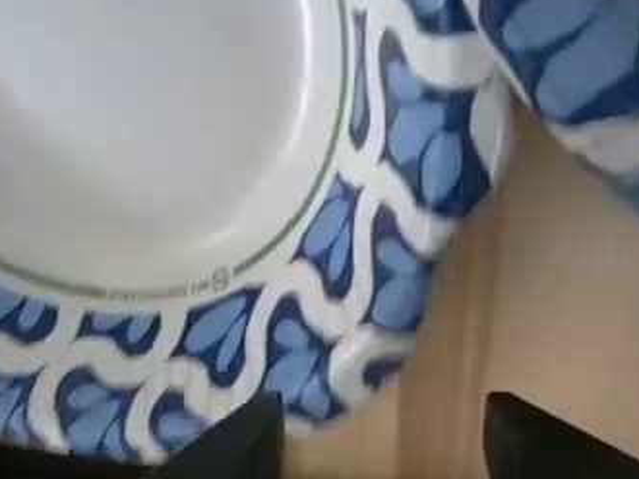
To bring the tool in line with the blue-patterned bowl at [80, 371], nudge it left.
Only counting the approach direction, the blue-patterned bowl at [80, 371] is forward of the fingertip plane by 43 millimetres.
